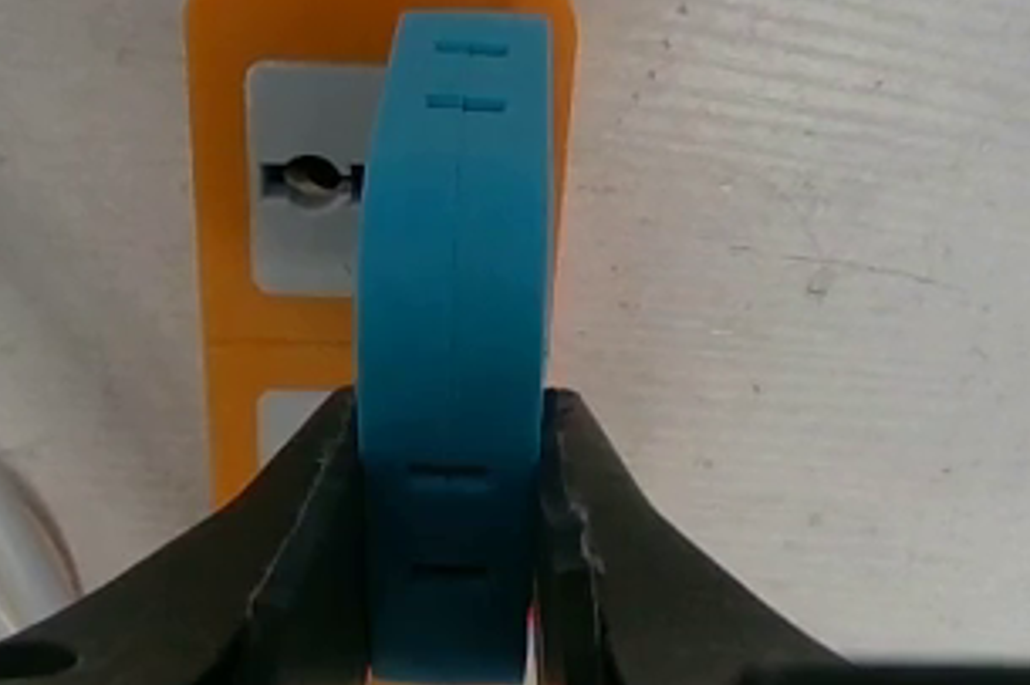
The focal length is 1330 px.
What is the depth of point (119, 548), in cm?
24.3
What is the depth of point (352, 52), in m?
0.164
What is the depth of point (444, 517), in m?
0.123
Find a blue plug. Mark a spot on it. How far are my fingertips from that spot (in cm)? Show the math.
Where the fingertips would meet: pixel (458, 424), depth ≈ 14.9 cm
Blue plug: pixel (454, 325), depth ≈ 11.5 cm
Forward = object depth − fingertip depth = 11.5 − 14.9 = -3.4 cm
Right of the fingertips ≈ 0.1 cm
Down from the fingertips ≈ -1.2 cm
Total distance = √(forward² + right² + down²) = √((-3.4)² + 0.1² + (-1.2)²) = 3.6 cm
